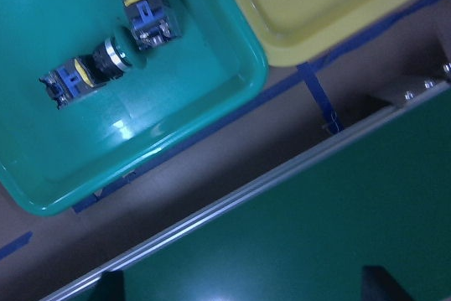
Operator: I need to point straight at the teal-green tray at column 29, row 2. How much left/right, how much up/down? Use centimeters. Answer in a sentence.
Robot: You point straight at the teal-green tray at column 29, row 2 after moving 16.4 cm left and 15.0 cm up.
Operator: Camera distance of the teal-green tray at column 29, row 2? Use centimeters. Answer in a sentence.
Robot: The camera's distance to the teal-green tray at column 29, row 2 comes out to 32.4 cm.
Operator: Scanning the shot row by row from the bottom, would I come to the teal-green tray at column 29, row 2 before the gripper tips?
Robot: No.
